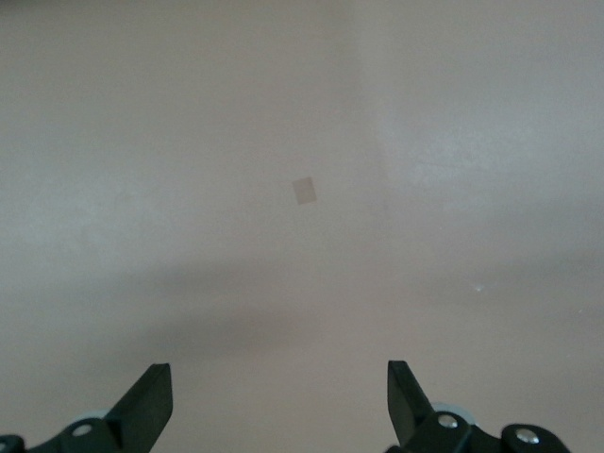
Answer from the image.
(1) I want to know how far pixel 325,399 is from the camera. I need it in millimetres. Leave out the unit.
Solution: 459
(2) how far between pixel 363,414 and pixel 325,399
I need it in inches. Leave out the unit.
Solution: 2.1
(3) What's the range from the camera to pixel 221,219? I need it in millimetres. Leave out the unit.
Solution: 449
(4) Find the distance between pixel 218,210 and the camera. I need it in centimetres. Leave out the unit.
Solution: 44.8
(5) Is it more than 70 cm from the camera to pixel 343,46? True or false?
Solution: False
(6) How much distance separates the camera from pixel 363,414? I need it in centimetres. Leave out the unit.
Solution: 45.9
